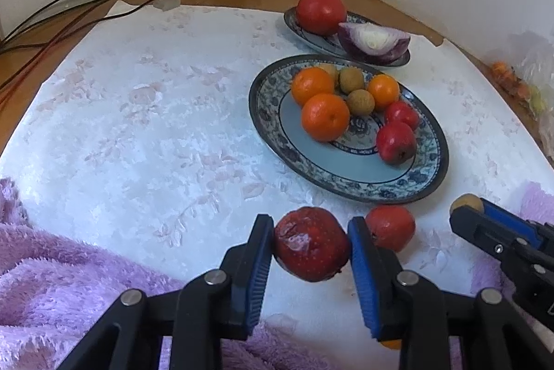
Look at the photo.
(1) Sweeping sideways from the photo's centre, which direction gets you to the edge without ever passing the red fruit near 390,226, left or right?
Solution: left
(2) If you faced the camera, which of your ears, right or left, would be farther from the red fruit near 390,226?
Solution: right
